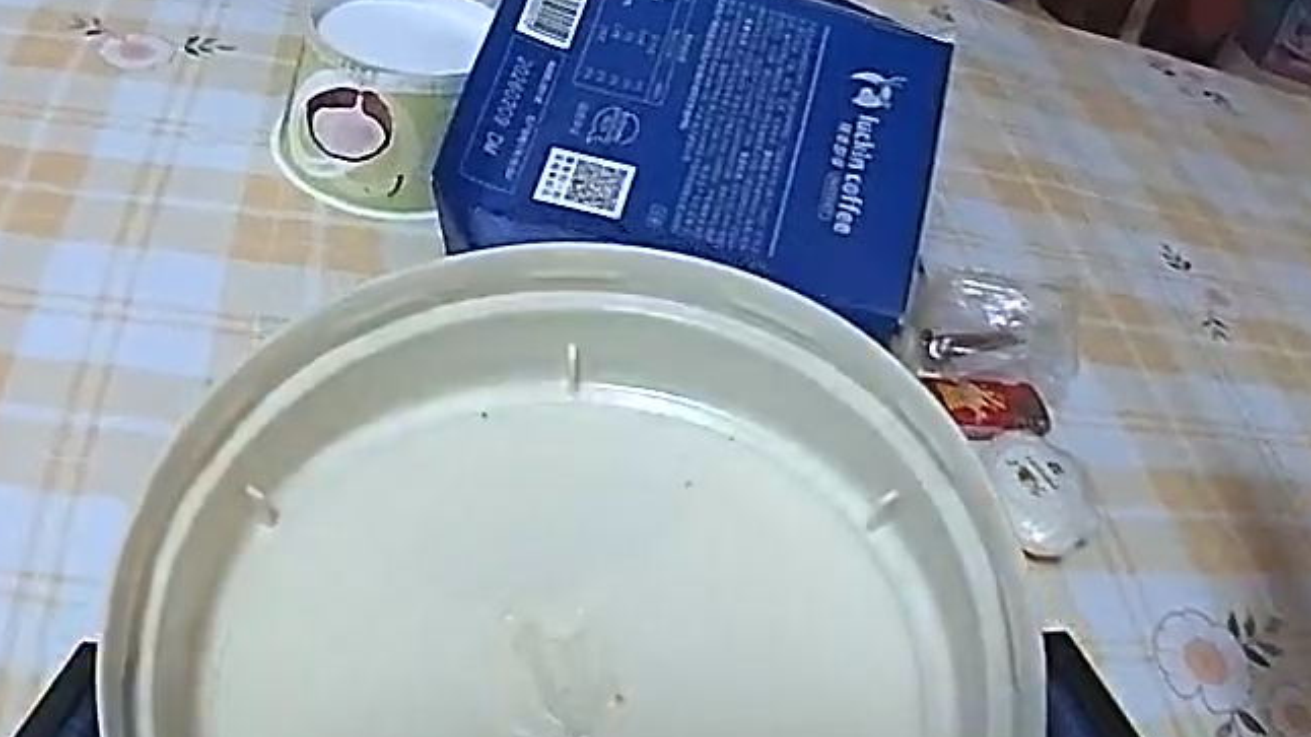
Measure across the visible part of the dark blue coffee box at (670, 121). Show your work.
Physical size ~ 15.2 cm
Endpoints: (466, 77), (932, 179)
Apparent size = sqrt((932 - 466)**2 + (179 - 77)**2) = 477 px
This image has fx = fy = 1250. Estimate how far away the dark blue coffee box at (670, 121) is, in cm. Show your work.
Distance = focal length * physical size / apparent size = 1250 * 15.2 / 477 = 39.8 cm
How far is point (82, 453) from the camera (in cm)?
31.3
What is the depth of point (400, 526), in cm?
12.7
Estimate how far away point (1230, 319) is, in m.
0.51
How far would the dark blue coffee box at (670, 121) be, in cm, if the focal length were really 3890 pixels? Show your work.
Distance = focal length * physical size / apparent size = 3890 * 15.2 / 477 = 124.0 cm
